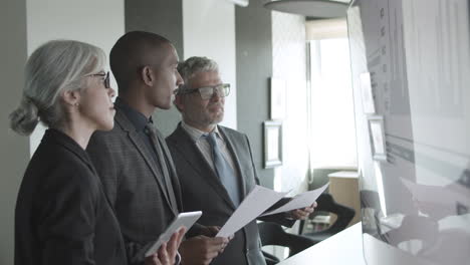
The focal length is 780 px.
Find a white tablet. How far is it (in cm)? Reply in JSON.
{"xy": [174, 228], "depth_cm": 194.6}
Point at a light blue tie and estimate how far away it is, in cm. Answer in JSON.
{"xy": [224, 170], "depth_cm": 275.1}
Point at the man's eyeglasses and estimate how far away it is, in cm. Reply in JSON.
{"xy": [207, 90], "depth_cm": 283.2}
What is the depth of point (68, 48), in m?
1.96
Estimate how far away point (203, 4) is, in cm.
423.5
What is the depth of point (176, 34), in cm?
390.2
